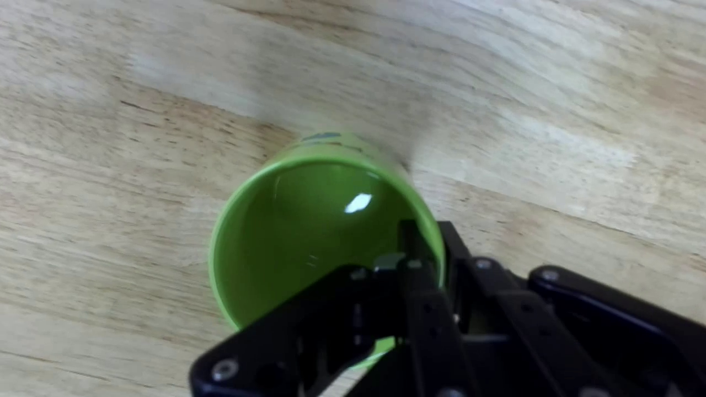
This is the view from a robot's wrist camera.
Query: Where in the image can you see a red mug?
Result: The camera can't see the red mug from here.
Query: Say the depth of the mug near (314, 232).
Result: 9.0 in
